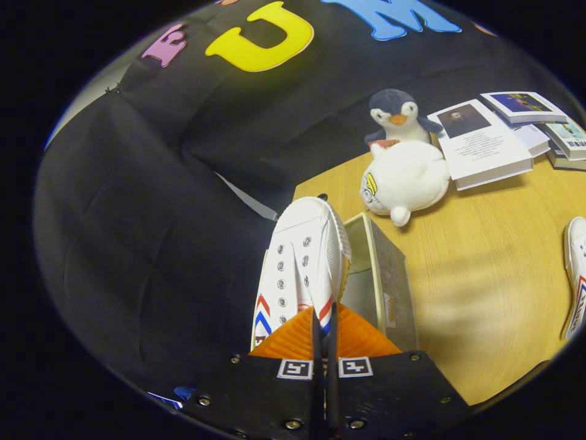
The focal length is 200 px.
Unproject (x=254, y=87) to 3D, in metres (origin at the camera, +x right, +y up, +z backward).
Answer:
(-0.150, 0.497, -0.513)

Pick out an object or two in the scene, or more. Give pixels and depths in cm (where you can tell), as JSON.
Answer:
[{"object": "white plush toy", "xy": [407, 180], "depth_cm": 29.5}, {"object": "white sneaker", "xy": [299, 263], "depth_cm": 15.6}, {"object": "black cloth wall", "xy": [159, 214], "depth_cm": 66.6}, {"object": "open storage box", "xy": [382, 275], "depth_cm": 17.7}, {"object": "wooden table", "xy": [495, 287]}, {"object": "penguin plush", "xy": [398, 117], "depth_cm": 29.8}]

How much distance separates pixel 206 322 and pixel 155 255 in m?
0.358

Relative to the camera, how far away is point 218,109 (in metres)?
0.600

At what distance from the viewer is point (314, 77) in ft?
1.482

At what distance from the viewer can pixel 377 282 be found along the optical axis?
0.165 m

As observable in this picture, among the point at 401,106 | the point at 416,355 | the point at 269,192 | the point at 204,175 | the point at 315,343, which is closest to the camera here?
the point at 416,355

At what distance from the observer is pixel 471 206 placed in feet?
0.836

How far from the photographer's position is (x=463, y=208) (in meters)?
0.268

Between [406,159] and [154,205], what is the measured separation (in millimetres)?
833

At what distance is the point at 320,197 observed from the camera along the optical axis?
641mm

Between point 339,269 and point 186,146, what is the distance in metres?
0.939

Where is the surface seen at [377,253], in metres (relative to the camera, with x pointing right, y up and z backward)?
(0.086, -0.040, -0.190)

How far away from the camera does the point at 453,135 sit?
10.99 inches

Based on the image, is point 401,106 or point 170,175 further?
point 170,175

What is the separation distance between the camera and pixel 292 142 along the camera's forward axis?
0.685 m

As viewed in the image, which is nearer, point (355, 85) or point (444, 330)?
point (444, 330)

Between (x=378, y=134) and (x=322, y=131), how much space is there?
0.275 metres
